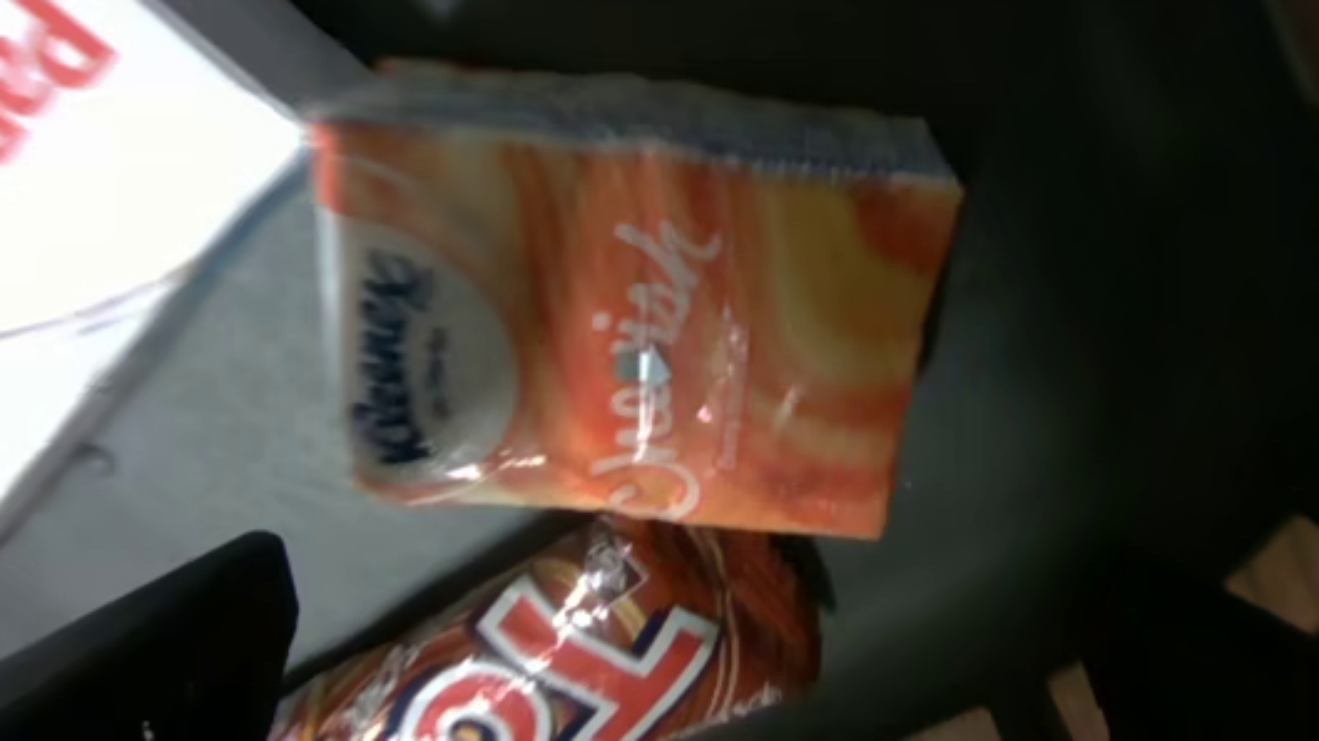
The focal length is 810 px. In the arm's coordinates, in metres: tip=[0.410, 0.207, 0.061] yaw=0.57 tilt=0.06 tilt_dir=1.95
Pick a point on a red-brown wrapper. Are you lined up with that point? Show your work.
Red-brown wrapper: pixel (640, 637)
Spot straight below the gripper: (669, 528)
Offset right in the image ≈ -0.004 m
Offset up in the image ≈ -0.031 m
Image right, in the arm's axes = (cos(yaw), sin(yaw)) = (cos(0.57), sin(0.57)) = (0.842, 0.540)
Image up, in the arm's axes = (-sin(yaw), cos(yaw)) = (-0.540, 0.842)
Move = offset right × image right + offset up × image up = -0.004 × (0.842, 0.540) + (-0.031) × (-0.540, 0.842) = (0.013, -0.028) m
New position = tip + move = (0.410, 0.207) + (0.013, -0.028) = (0.423, 0.179) m
Distance to move = √(0.013² + (-0.028)²) = 0.031 m
Lined up (within 0.02 m)? 0.031 ≥ 0.02, so no
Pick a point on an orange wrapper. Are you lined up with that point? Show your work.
Orange wrapper: pixel (635, 254)
Spot straight below the gripper: (669, 528)
Offset right in the image ≈ -0.004 m
Offset up in the image ≈ 0.037 m
Image right, in the arm's axes = (cos(yaw), sin(yaw)) = (cos(0.57), sin(0.57)) = (0.842, 0.540)
Image up, in the arm's axes = (-sin(yaw), cos(yaw)) = (-0.540, 0.842)
Move = offset right × image right + offset up × image up = -0.004 × (0.842, 0.540) + 0.037 × (-0.540, 0.842) = (-0.023, 0.029) m
New position = tip + move = (0.410, 0.207) + (-0.023, 0.029) = (0.387, 0.236) m
Distance to move = √((-0.023)² + 0.029²) = 0.037 m
Lined up (within 0.02 m)? 0.037 ≥ 0.02, so no
